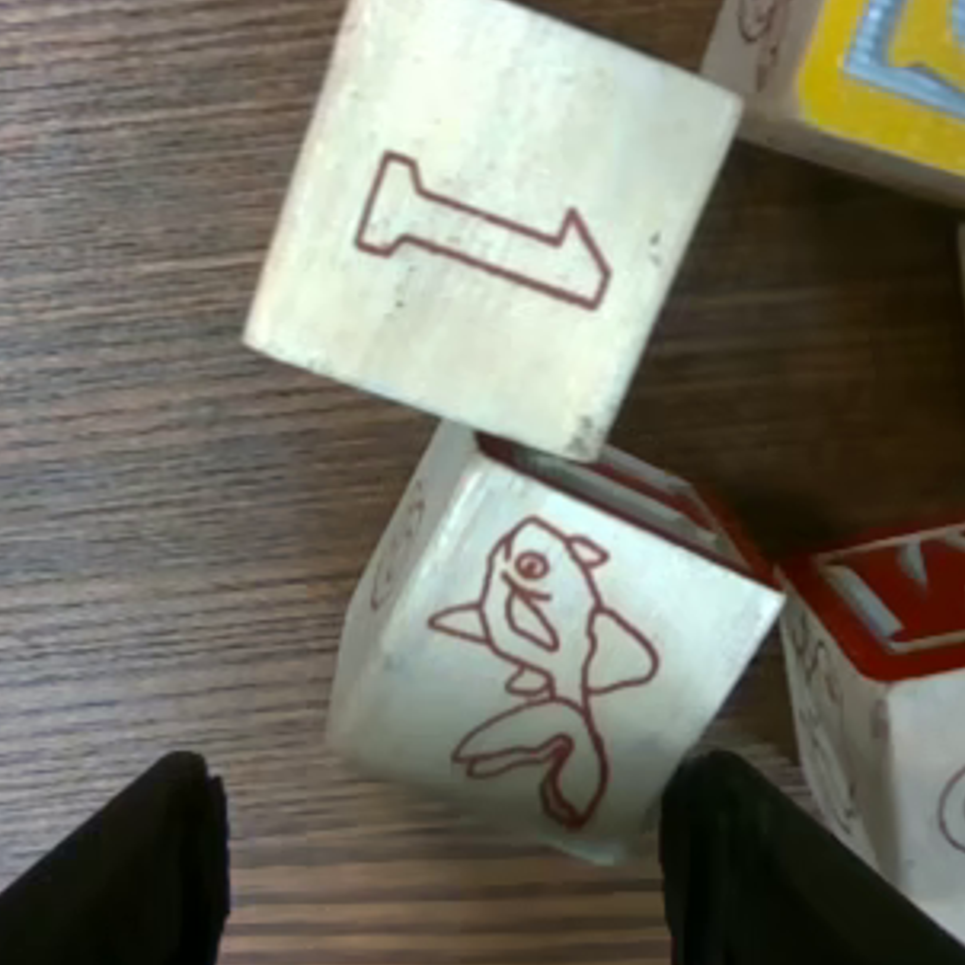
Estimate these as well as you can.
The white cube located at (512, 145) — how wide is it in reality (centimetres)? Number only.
2.9

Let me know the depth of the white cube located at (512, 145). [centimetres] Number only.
7.5

